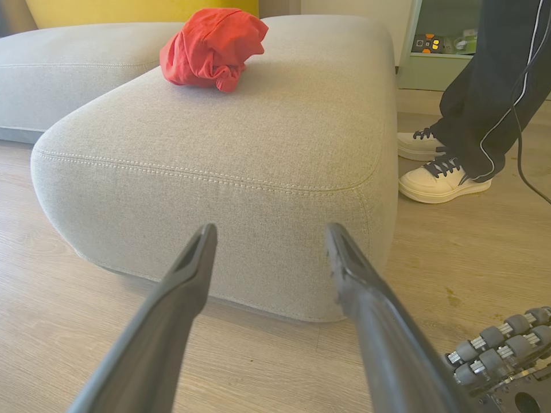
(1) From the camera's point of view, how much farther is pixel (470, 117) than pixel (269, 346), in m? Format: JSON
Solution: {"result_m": 0.117}
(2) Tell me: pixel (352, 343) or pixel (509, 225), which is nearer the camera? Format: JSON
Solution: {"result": "pixel (352, 343)"}
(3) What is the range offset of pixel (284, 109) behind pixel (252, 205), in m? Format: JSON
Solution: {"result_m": 0.065}
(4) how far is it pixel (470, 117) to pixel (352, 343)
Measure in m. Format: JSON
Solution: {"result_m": 0.556}
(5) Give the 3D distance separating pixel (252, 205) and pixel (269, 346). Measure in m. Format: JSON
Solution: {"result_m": 0.312}
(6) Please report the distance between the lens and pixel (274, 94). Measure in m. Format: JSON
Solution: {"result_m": 0.415}
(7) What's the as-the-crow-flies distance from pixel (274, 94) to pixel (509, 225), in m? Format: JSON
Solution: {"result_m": 0.668}
